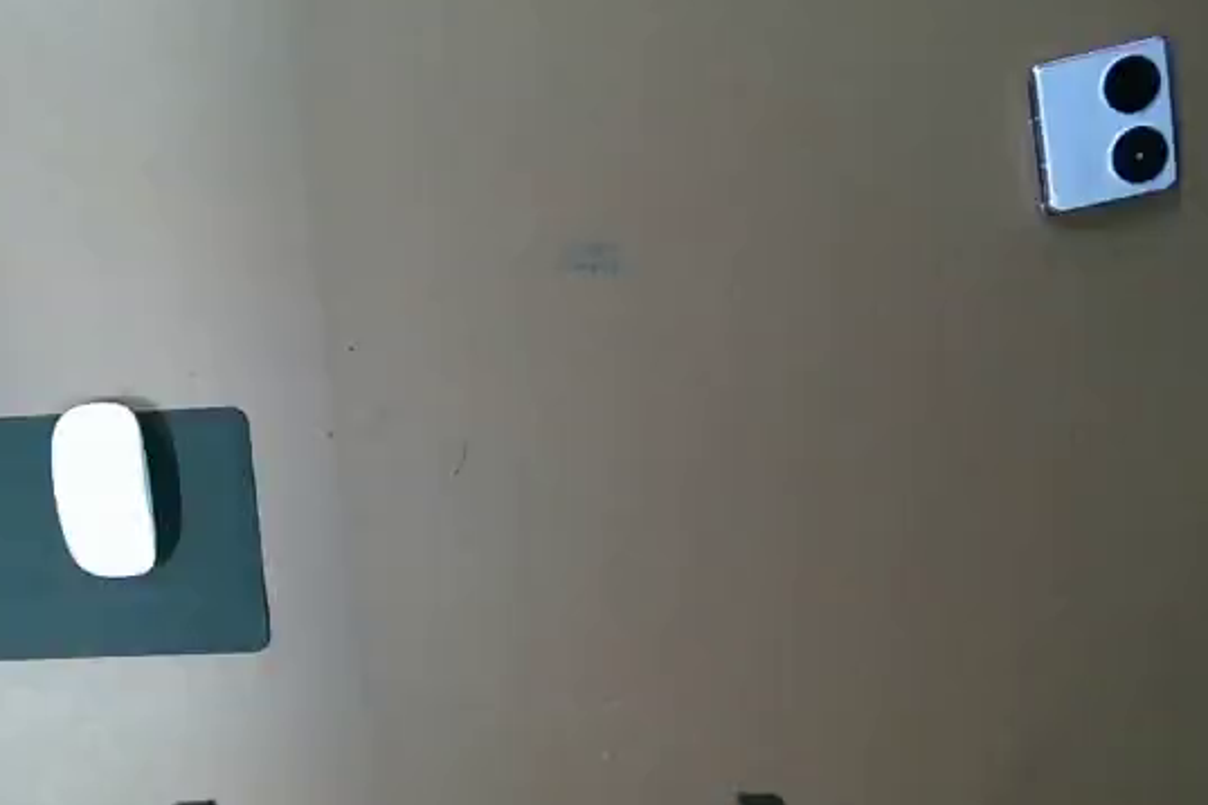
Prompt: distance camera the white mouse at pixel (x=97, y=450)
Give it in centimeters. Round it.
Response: About 55 cm.

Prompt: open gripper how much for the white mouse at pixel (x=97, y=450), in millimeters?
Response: About 65 mm.

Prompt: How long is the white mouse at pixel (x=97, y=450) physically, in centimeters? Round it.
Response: About 11 cm.

